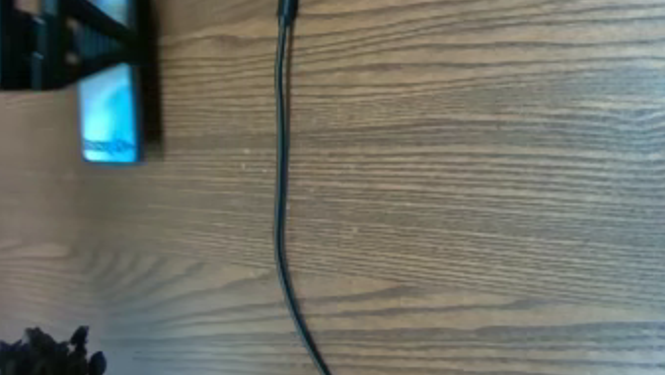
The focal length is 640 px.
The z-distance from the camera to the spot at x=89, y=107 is 48.6 centimeters.
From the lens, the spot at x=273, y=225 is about 42.2 centimeters away.
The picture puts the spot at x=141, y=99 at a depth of 50.0 centimeters.
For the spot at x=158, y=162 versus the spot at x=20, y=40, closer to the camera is the spot at x=20, y=40.
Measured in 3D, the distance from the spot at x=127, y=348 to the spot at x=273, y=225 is 22.6 centimeters.
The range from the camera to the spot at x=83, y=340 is 60.9 centimeters.
